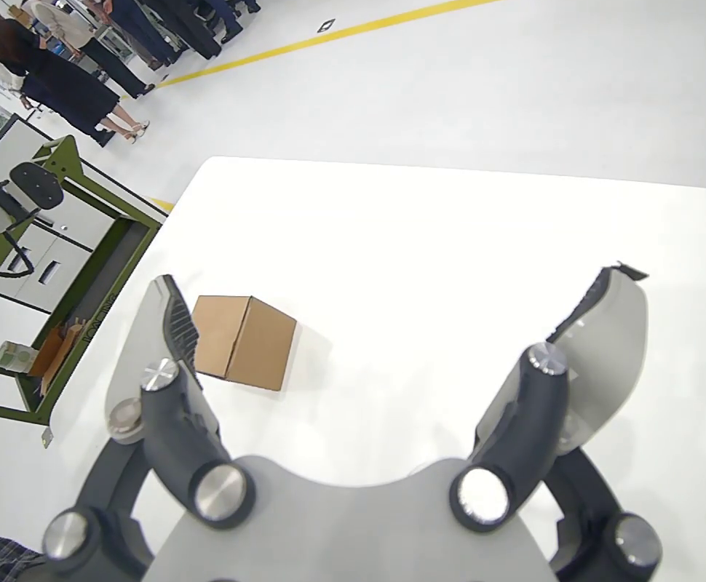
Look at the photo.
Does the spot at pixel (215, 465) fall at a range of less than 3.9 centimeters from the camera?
no
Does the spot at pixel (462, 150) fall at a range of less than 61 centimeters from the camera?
no
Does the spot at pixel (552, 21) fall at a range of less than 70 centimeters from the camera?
no
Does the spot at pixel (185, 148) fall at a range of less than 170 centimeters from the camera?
no
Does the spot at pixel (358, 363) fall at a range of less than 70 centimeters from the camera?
yes
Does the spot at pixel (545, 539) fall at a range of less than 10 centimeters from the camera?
no
